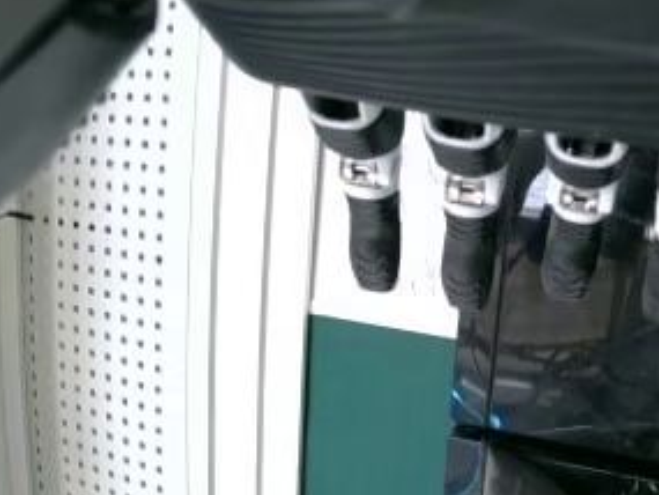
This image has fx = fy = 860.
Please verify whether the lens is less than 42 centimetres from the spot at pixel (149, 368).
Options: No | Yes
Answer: No
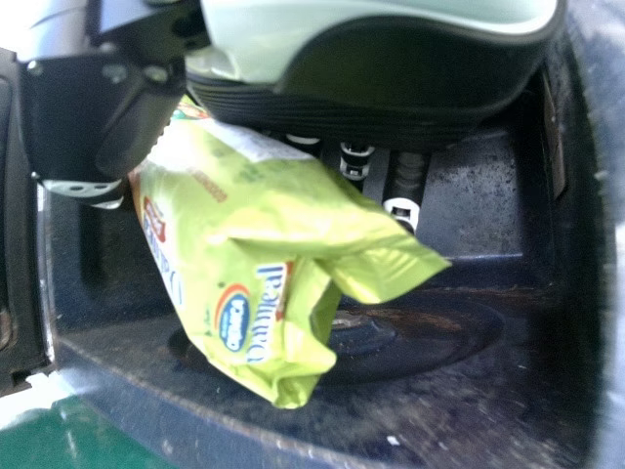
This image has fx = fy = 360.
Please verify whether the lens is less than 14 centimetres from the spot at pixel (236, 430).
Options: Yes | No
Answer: Yes
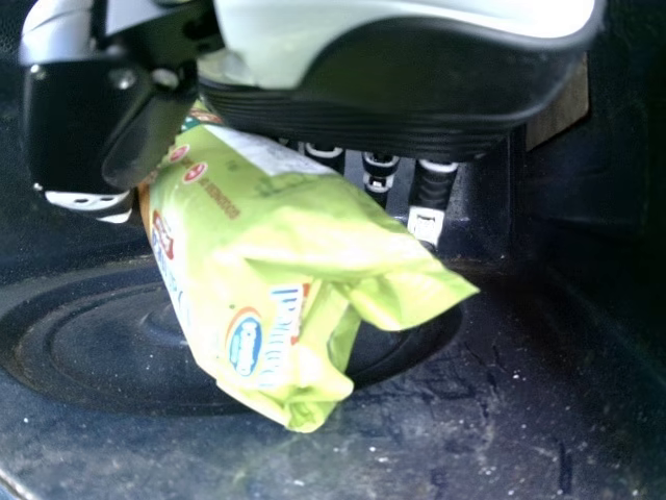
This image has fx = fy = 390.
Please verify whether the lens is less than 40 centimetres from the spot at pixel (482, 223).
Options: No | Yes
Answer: Yes
